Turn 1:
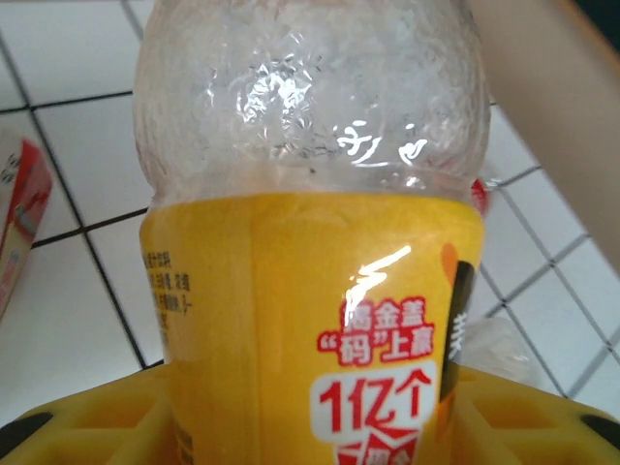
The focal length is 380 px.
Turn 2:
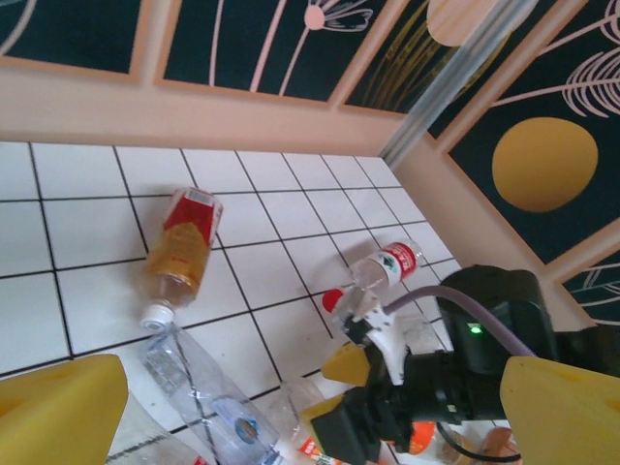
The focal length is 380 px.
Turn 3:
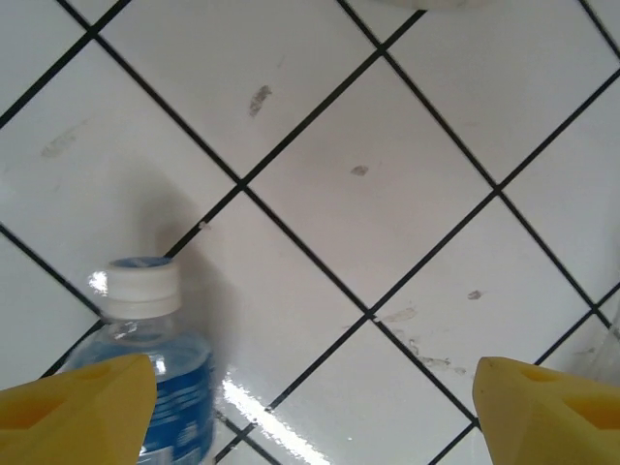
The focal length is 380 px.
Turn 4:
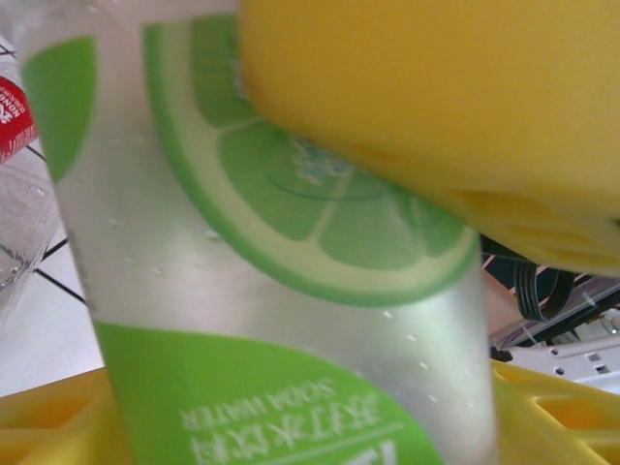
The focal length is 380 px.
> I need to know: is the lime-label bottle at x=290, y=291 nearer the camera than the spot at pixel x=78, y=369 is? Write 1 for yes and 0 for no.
1
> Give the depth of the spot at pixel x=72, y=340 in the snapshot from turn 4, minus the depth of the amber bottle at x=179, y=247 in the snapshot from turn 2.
-15.1cm.
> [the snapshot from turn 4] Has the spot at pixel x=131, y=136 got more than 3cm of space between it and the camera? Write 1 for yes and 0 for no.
1
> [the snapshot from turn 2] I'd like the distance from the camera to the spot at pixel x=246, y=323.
47.7cm.
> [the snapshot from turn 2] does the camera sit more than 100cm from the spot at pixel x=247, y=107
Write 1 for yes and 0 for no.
0
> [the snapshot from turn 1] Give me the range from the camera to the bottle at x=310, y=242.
4.3cm.
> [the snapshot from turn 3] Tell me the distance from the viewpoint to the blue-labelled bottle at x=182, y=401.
15.7cm.
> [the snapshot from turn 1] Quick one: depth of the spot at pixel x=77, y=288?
23.4cm.
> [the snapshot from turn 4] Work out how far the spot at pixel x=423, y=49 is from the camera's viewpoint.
3.0cm.
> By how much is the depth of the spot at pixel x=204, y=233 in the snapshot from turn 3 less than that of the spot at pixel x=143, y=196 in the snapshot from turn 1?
7.2cm.
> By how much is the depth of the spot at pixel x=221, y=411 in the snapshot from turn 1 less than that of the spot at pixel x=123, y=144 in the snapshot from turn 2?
52.0cm.
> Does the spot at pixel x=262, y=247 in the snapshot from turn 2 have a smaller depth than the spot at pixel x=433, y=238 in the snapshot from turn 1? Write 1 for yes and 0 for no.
0
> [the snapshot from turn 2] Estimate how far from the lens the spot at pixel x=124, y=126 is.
54.5cm.
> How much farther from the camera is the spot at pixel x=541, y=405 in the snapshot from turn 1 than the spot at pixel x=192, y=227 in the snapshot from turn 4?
2.1cm.
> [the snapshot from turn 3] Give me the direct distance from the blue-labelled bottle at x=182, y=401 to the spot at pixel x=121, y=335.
4.0cm.
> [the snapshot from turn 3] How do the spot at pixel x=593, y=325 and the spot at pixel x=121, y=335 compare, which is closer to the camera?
The spot at pixel x=121, y=335.
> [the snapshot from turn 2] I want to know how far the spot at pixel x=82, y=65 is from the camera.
45.3cm.
